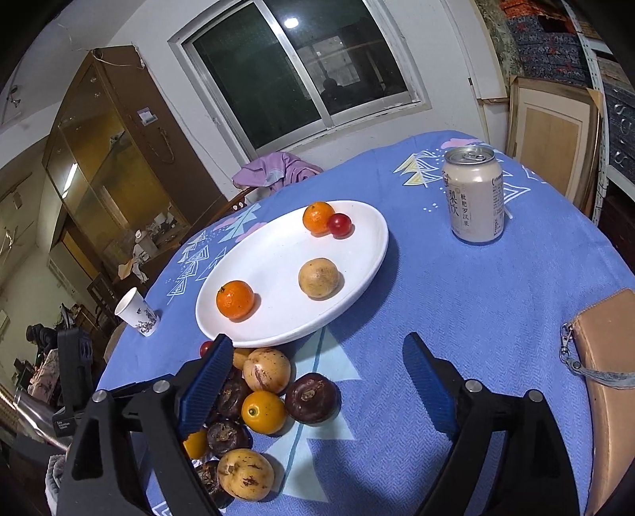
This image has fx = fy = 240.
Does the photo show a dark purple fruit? yes
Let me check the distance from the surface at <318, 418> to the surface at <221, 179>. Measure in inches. 62.7
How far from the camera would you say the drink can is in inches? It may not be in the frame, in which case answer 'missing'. 7.3
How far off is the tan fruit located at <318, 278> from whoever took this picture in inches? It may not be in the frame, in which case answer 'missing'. 9.3
